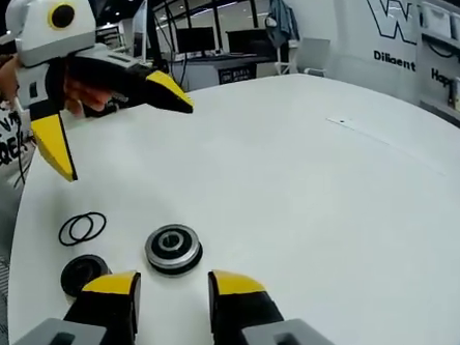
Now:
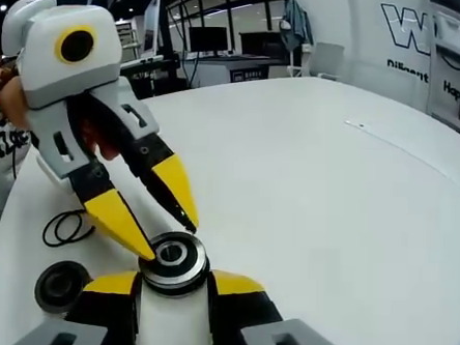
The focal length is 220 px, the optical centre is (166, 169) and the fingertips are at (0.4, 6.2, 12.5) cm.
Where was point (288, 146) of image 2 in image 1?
[272, 146]
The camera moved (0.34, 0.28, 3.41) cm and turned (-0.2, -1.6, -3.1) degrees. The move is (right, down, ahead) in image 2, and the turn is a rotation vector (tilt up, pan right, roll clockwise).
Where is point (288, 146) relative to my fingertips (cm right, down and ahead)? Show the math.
In image 1: (272, 146)
Lens distortion: too large to triangulate
Depth by eye ≈ 25.8 cm
Right of the camera ≈ 16.1 cm
Down from the camera ≈ -3.0 cm
From the fingertips = (right, down, depth) − fingertips = (16.1, -3.0, 25.8) − (0.4, 6.2, 12.5) = (15.7, -9.2, 13.3) cm
If I closed now, would that point be between the fingertips? no
